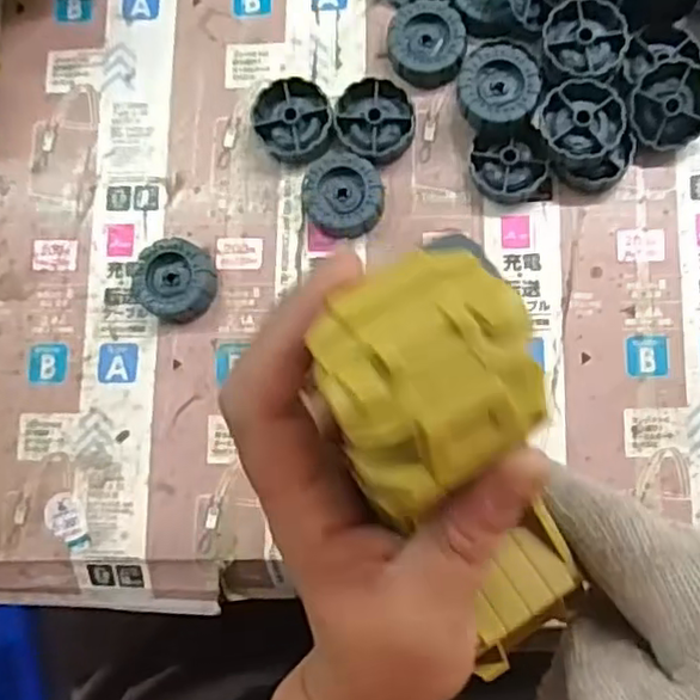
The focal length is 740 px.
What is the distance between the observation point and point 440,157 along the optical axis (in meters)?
0.381

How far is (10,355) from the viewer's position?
401 millimetres

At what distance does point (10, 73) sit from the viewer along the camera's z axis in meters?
0.435

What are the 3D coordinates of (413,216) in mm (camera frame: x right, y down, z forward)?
(33, -64, 375)

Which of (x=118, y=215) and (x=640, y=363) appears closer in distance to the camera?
(x=640, y=363)

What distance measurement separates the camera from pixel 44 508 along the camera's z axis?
381 mm

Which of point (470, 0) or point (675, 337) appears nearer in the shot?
point (675, 337)

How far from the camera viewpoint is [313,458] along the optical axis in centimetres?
21.2

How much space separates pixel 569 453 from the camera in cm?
34.0

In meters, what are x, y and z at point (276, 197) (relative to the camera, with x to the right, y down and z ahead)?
(-0.034, -0.074, 0.390)

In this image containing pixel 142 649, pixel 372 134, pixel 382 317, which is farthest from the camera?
pixel 142 649

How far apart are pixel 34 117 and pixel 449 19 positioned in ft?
0.722

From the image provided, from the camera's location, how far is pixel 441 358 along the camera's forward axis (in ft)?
0.579

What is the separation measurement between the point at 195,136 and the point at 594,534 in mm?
285

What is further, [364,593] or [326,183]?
[326,183]

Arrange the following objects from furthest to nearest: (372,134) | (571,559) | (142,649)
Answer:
(142,649) > (372,134) > (571,559)

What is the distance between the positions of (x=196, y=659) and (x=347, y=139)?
0.295 m

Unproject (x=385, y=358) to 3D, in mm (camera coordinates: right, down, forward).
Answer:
(9, 3, 175)

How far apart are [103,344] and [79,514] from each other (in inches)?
3.33

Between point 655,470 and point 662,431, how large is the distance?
1.9 cm

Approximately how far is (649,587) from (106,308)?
29.3 centimetres

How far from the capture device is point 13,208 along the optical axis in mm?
417

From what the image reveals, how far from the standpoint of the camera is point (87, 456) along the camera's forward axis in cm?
38.0
